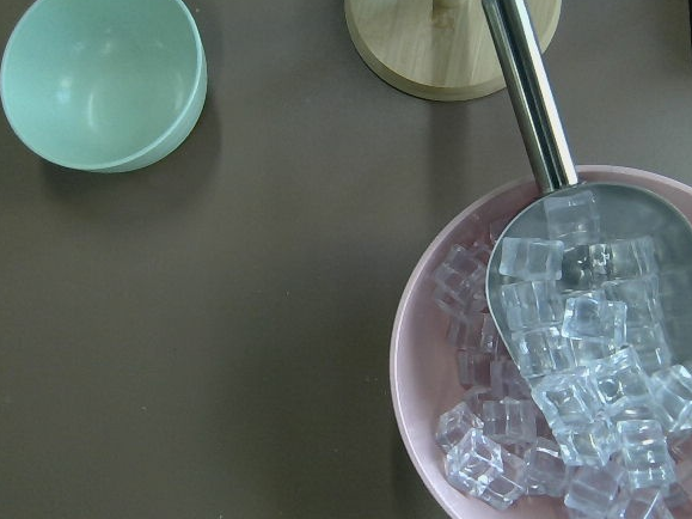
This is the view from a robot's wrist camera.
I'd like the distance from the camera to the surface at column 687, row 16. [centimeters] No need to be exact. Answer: 38 centimeters.
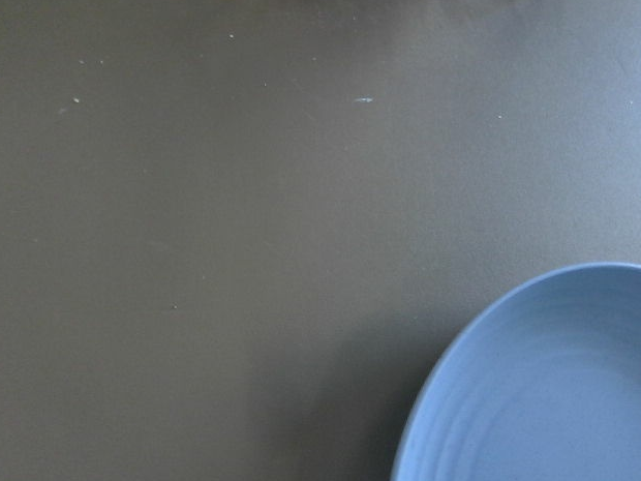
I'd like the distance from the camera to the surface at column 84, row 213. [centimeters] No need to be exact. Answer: 19 centimeters.
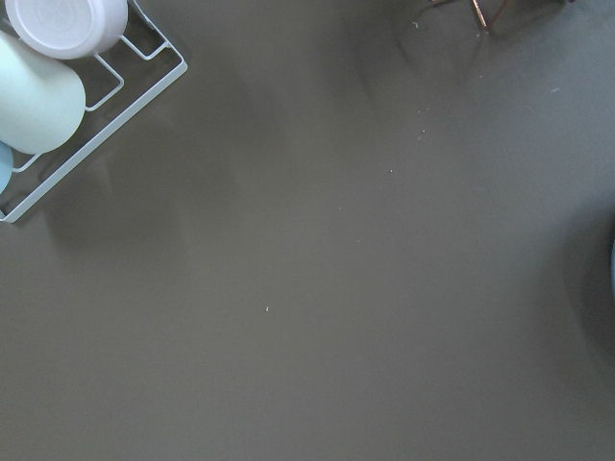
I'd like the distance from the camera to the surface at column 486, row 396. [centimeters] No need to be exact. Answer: 39 centimeters.
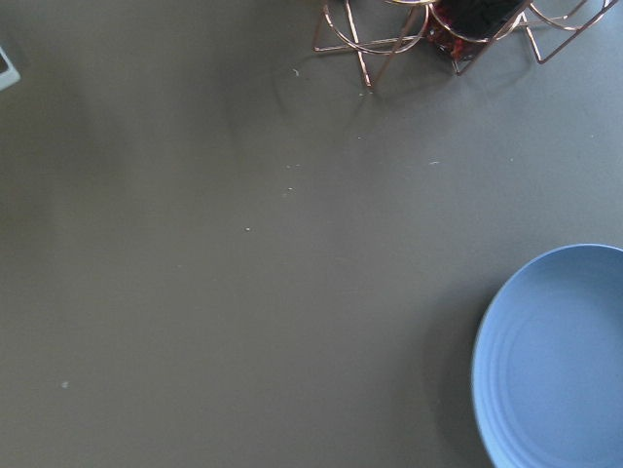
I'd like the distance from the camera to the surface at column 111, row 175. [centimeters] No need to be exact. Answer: 36 centimeters.
